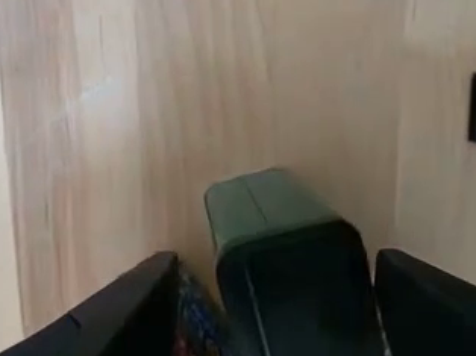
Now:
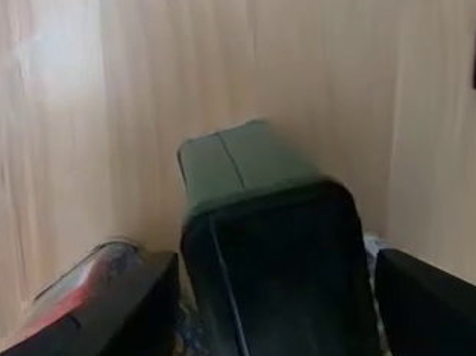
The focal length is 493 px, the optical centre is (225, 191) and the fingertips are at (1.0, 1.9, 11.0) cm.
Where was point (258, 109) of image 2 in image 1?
[276, 158]
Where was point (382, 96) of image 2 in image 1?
[386, 147]
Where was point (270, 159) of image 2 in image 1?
[288, 203]
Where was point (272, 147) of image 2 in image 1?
[290, 193]
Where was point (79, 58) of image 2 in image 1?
[119, 114]
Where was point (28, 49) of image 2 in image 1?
[75, 106]
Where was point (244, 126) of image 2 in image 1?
[265, 172]
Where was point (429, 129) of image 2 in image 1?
[430, 175]
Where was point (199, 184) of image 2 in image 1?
[225, 223]
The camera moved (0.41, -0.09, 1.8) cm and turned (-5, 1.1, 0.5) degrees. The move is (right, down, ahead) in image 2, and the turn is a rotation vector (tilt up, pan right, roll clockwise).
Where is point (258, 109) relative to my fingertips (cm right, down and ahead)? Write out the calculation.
In image 1: (276, 158)
Lens distortion: small
Corrected for the turn = (276, 158) rotated by (5, -1.1, -0.5) degrees = (266, 114)
Parallax in x = 266 - 258 = 8 px, too small to triangulate
Depth ≈ 15.8 cm
Right of the camera = (x - centre x) * depth / focal length = (258 - 225) * 15.8 / 493 = 1.1 cm
Down from the camera = (y - centre y) * depth / focal length = (109 - 191) * 15.8 / 493 = -2.6 cm
Offset = (right, down, depth) - fingertips = (1.1, -2.6, 15.8) - (1.0, 1.9, 11.0) = (0.1, -4.5, 4.8) cm
Would the fingertips close on that exact spot? no
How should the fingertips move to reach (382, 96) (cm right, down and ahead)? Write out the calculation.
In image 1: (386, 147)
Lens distortion: small
Corrected for the turn = (386, 147) rotated by (5, -1.1, -0.5) degrees = (377, 102)
Parallax in y = 102 - 96 = 6 px, too small to triangulate
Depth ≈ 16.0 cm
Right of the camera = (x - centre x) * depth / focal length = (382 - 225) * 16.0 / 493 = 5.1 cm
Down from the camera = (y - centre y) * depth / focal length = (96 - 191) * 16.0 / 493 = -3.1 cm
Offset = (right, down, depth) - fingertips = (5.1, -3.1, 16.0) - (1.0, 1.9, 11.0) = (4.1, -5.0, 5.0) cm
Would the fingertips close on that exact spot? no
